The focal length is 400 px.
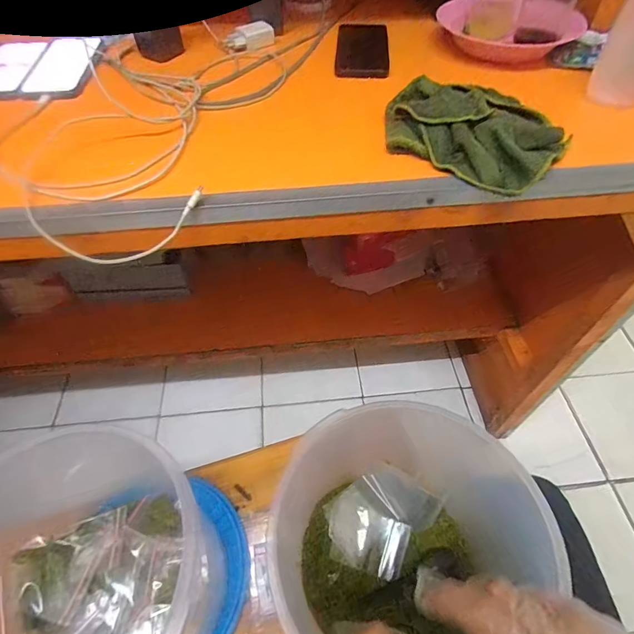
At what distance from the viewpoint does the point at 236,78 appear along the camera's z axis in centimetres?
57.5

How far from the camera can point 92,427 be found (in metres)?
1.163

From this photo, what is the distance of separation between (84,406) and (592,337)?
4.418ft

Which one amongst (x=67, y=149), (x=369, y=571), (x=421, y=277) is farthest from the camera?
(x=421, y=277)

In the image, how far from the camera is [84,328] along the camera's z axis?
3.467 ft

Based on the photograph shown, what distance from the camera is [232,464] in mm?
619

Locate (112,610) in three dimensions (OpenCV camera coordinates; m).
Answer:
(-0.237, 0.340, 0.458)

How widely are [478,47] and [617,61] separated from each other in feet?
0.611

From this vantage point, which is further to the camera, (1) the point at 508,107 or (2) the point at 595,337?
(2) the point at 595,337

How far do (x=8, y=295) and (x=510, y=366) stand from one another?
3.985ft

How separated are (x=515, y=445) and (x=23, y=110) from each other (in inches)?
54.24

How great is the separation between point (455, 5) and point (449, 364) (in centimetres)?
91.4

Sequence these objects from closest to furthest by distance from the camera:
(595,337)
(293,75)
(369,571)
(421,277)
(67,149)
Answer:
(67,149)
(369,571)
(293,75)
(595,337)
(421,277)

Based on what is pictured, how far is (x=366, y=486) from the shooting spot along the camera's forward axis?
0.560 m

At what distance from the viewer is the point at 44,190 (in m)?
0.420

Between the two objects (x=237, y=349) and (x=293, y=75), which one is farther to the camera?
(x=237, y=349)

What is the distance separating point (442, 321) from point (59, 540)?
89.6 centimetres

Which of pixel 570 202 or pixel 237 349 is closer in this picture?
pixel 570 202

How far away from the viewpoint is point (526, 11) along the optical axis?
1.937 feet

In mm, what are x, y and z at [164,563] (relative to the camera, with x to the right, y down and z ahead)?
(-194, 314, 503)

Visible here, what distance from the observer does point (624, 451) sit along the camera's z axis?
4.102 feet

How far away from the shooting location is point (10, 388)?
1137 millimetres

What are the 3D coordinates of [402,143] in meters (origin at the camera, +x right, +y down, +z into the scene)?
(0.096, -0.194, 0.440)
